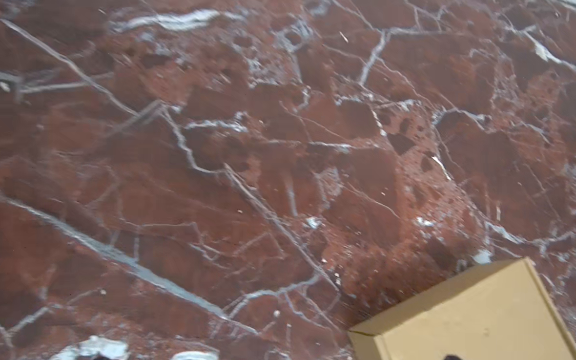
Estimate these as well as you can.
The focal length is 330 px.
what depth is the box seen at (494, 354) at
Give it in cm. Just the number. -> 24.4
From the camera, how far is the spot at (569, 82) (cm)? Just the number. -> 44.0
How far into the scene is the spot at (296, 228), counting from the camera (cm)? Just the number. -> 29.0
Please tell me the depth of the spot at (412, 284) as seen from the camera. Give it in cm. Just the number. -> 30.0
